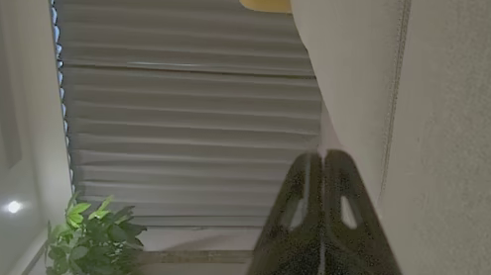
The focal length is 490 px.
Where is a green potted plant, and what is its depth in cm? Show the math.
Location: (93, 252)
Edge pixels: (46, 255), (138, 258)
Span in the image = √((138 - 46)² + (258 - 255)²) = 92 px
Actual span ≈ 62.7 cm
Distance = focal length × actual span / span in the image = 490 × 62.7 / 92 = 333.9 cm
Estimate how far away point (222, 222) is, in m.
4.371
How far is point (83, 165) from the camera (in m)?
4.064
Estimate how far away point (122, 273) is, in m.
3.512
